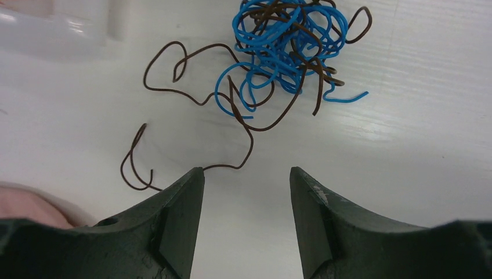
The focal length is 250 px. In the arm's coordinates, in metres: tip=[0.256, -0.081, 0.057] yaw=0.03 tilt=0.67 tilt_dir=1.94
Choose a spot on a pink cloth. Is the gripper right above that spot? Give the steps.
Pink cloth: pixel (22, 204)
Spot straight below the gripper: (263, 148)
Offset right in the image: about -0.241 m
Offset up in the image: about -0.069 m
Image right, in the arm's axes = (cos(yaw), sin(yaw)) = (cos(0.03), sin(0.03)) = (1.000, 0.030)
Image up, in the arm's axes = (-sin(yaw), cos(yaw)) = (-0.030, 1.000)
Move = offset right * image right + offset up * image up = -0.241 * (1.000, 0.030) + (-0.069) * (-0.030, 1.000) = (-0.239, -0.076) m
Target = tip + move = (0.256, -0.081) + (-0.239, -0.076) = (0.017, -0.157) m
Length of the move = sqrt((-0.239)^2 + (-0.076)^2) = 0.251 m
Lined up (within 0.02 m)? 0.251 >= 0.02, so no
